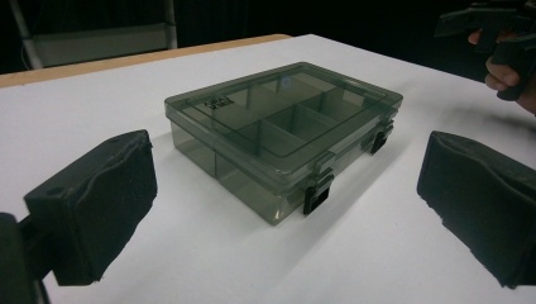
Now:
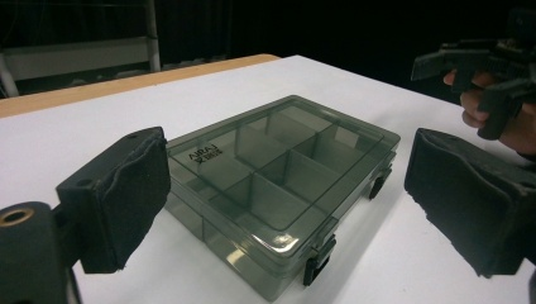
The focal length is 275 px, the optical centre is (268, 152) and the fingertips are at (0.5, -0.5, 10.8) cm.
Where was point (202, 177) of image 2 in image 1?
[216, 119]
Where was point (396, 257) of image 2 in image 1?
[391, 200]
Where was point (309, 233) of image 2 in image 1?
[306, 160]
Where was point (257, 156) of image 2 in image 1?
[266, 107]
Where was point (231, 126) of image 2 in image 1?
[243, 84]
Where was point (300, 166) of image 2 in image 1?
[305, 118]
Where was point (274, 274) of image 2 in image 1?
[275, 191]
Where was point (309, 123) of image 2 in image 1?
[316, 85]
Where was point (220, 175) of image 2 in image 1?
[232, 119]
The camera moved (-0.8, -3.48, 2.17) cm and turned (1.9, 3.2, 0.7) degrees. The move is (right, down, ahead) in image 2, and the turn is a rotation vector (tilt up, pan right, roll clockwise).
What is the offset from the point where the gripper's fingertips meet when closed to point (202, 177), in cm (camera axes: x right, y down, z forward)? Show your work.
In image 1: (216, 119)
Lens distortion: small
Corrected for the turn = (216, 119) rotated by (-1.9, -3.2, -0.7) degrees = (200, 129)
Shift in y = 129 - 177 = -48 px
Pixels from centre = 129 - 152 = -23 px
Depth = (focal length * move down - pixels from centre * move ahead) / shift = (275 * (-3.48) - (-23) * 2.17) / (-48) = (-957 - (-49.91)) / (-48) = -907.09 / (-48) = 18.9 cm
Right of the camera = (x - centre x) * depth / focal length = (202 - 268) * 18.9 / 275 = -4.5 cm
Down from the camera = (y - centre y) * depth / focal length = (177 - 152) * 18.9 / 275 = 1.7 cm
Offset = (right, down, depth) - fingertips = (-4.5, 1.7, 18.9) - (0.5, -0.5, 10.8) = (-5.0, 2.2, 8.1) cm
Would closing now pinch that exact spot? no
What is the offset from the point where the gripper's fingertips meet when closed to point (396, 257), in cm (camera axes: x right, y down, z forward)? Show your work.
In image 1: (391, 200)
Lens distortion: small
Corrected for the turn = (391, 200) rotated by (-1.9, -3.2, -0.7) degrees = (374, 207)
Shift in y = 207 - 257 = -50 px
Pixels from centre = 207 - 152 = 55 px
Depth = (focal length * move down - pixels from centre * move ahead) / shift = (275 * (-3.48) - 55 * 2.17) / (-50) = (-957 - 119.35) / (-50) = -1076.35 / (-50) = 21.5 cm
Right of the camera = (x - centre x) * depth / focal length = (396 - 268) * 21.5 / 275 = 10.0 cm
Down from the camera = (y - centre y) * depth / focal length = (257 - 152) * 21.5 / 275 = 8.2 cm
Offset = (right, down, depth) - fingertips = (10.0, 8.2, 21.5) - (0.5, -0.5, 10.8) = (9.5, 8.7, 10.7) cm
Would closing now pinch that exact spot? no
